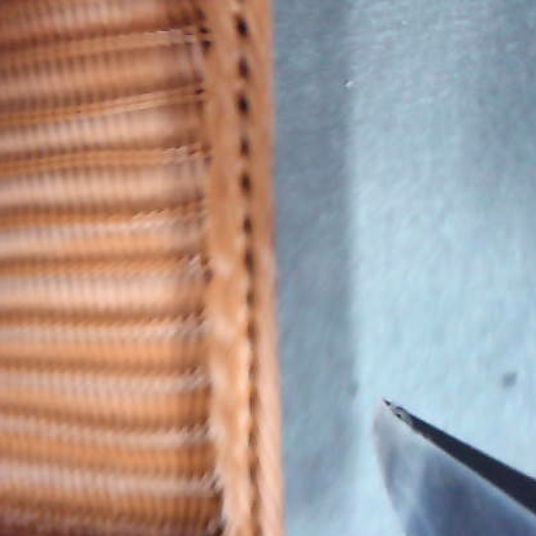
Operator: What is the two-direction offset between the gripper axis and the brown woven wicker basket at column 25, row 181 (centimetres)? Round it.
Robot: 7cm to the left, 3cm up
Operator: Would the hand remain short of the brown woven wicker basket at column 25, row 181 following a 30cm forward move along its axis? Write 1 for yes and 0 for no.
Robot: 0
